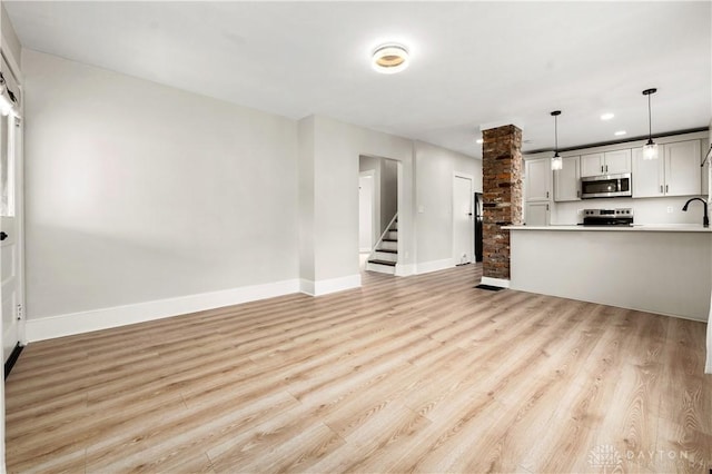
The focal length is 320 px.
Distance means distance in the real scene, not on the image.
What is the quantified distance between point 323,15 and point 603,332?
3.64m

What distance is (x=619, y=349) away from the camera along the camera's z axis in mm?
2580

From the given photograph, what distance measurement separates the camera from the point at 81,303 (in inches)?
121

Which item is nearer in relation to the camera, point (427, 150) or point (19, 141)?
point (19, 141)

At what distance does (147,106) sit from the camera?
3.41 metres

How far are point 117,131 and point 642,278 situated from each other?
593 cm

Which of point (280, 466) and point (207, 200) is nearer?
point (280, 466)

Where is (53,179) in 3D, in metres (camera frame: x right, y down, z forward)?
(-2.75, -0.52, 2.92)

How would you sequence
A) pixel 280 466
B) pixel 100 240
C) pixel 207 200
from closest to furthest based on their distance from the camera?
pixel 280 466, pixel 100 240, pixel 207 200

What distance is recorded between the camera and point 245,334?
301cm

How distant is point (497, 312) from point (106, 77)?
478 centimetres

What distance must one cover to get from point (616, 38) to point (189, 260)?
465 cm

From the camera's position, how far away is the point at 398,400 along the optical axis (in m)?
1.89

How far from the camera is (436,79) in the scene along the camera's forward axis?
11.3ft

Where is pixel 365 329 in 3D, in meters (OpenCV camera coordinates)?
(0.09, 0.90, 3.11)

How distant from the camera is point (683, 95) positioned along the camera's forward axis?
393cm

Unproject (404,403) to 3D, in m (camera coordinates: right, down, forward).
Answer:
(0.28, 0.96, 1.85)

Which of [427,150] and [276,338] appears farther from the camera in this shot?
[427,150]

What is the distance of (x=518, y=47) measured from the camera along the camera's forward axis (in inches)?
110

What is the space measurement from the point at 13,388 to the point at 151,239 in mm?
1689

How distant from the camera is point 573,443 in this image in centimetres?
151

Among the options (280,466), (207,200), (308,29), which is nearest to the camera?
(280,466)

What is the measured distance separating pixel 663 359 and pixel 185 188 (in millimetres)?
4656
